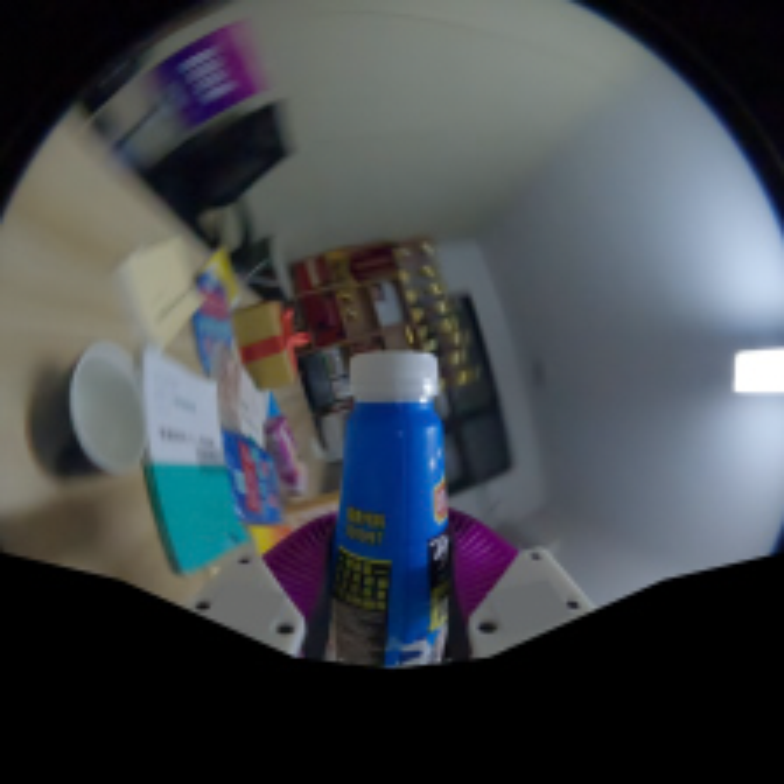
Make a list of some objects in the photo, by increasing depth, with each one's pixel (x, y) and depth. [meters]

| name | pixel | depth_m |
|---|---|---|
| beige paper | [159, 285] | 0.319 |
| white paper card | [183, 414] | 0.341 |
| blue snack package | [250, 467] | 0.518 |
| blue snack package | [211, 323] | 0.519 |
| white paper card | [253, 404] | 0.649 |
| gold gift box | [264, 320] | 0.660 |
| purple snack package | [292, 477] | 0.748 |

